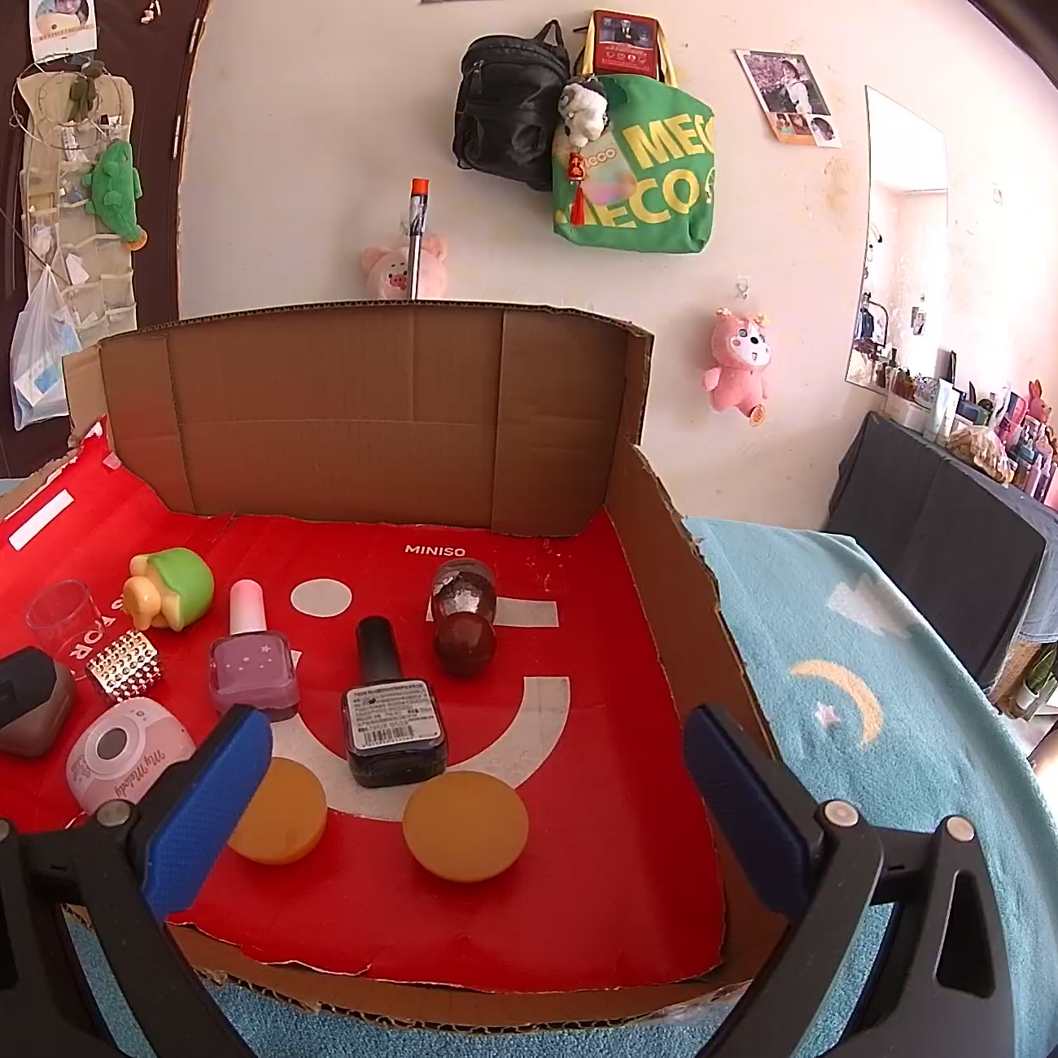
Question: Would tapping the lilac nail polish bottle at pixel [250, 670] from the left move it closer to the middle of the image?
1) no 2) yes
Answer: 2

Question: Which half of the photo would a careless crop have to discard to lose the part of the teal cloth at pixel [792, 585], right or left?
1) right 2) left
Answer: 1

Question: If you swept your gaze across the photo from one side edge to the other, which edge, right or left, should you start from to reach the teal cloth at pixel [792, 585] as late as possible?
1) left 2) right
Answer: 1

